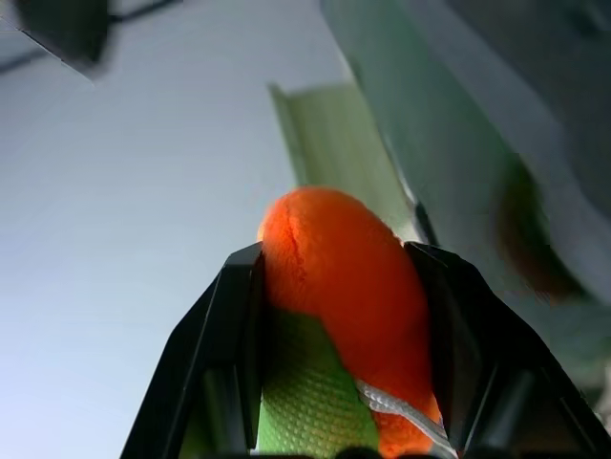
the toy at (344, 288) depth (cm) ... 7.4
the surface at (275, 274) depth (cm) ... 8.1
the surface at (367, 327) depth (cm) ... 7.3
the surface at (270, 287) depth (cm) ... 8.0
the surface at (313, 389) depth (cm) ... 7.2
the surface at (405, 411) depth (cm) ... 7.3
